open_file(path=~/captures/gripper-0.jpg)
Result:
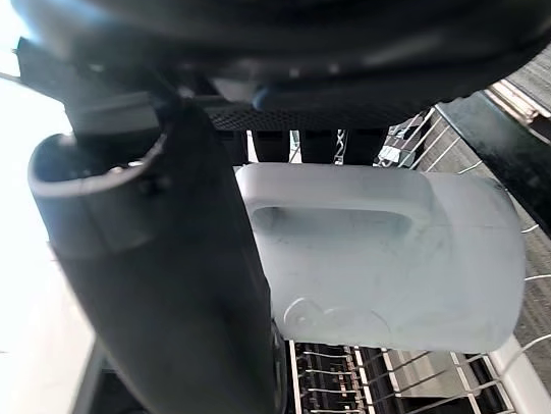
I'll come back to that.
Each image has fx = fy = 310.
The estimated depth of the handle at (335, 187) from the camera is 9 cm.
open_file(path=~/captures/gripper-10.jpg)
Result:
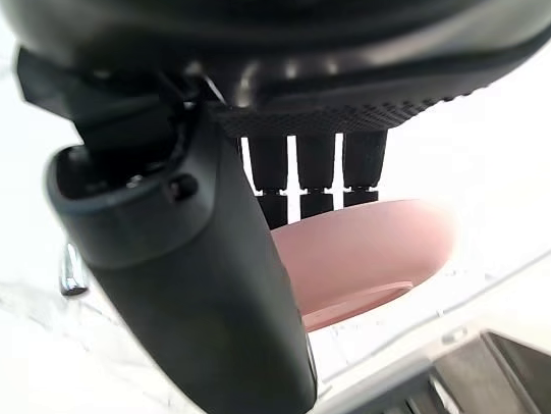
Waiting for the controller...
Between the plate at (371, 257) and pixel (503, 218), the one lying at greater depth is pixel (503, 218).
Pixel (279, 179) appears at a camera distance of 13 cm.
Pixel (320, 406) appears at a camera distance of 34 cm.
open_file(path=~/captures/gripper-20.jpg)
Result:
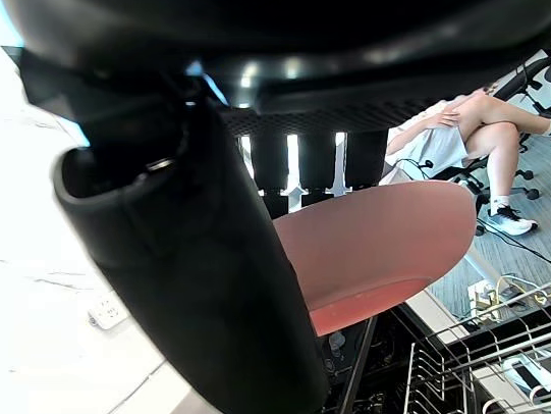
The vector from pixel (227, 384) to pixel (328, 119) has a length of 6 cm.
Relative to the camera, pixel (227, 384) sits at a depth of 6 cm.
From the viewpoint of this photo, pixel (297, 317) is 7 cm away.
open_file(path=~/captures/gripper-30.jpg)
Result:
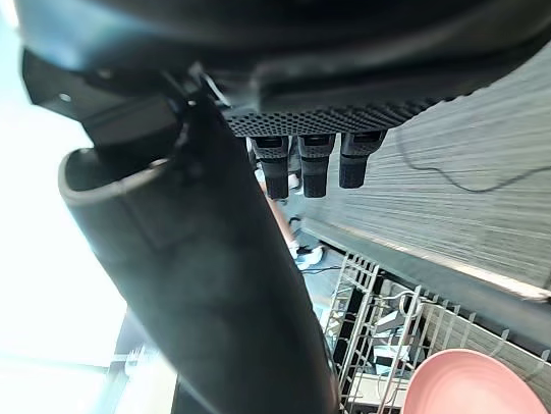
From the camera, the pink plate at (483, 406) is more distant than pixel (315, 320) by 25 cm.
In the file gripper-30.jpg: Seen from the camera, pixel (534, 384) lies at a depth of 28 cm.
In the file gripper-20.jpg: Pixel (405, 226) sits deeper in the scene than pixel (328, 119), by 3 cm.
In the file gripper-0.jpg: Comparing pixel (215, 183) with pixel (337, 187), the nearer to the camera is pixel (215, 183).
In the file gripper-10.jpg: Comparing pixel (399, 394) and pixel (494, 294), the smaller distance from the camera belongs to pixel (399, 394).
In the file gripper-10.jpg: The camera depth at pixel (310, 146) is 13 cm.
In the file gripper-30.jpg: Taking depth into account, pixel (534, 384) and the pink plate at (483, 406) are 6 cm apart.
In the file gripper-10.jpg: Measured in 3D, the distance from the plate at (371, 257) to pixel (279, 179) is 5 cm.
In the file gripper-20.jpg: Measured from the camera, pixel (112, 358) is 71 cm away.
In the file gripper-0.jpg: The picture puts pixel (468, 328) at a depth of 10 cm.
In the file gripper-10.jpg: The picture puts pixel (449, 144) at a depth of 49 cm.
